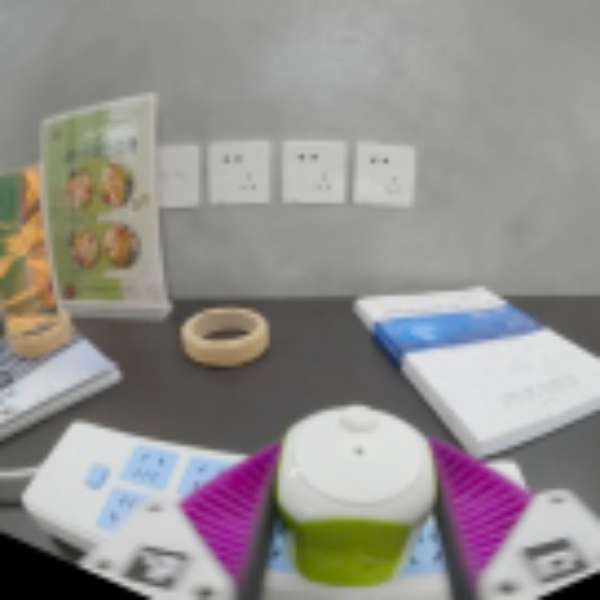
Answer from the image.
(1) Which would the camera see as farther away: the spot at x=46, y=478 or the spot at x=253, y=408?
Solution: the spot at x=253, y=408
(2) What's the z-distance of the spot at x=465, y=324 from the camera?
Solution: 44.7 cm
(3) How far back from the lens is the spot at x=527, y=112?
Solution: 48.0 cm
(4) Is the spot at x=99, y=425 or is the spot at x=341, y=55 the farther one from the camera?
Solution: the spot at x=341, y=55
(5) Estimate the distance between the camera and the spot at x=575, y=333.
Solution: 45.8 cm
